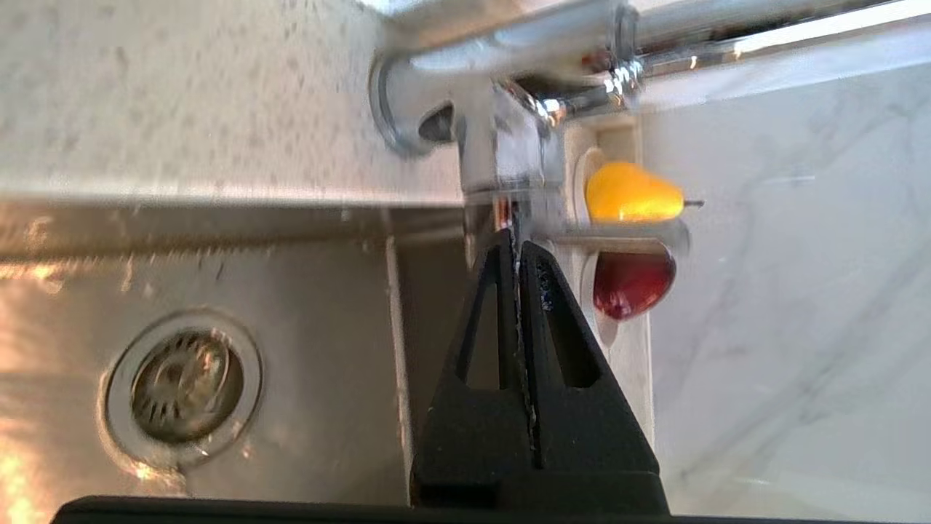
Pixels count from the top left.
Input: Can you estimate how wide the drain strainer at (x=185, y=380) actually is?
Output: 11.1 centimetres
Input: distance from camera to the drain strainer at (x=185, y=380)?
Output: 35.5 centimetres
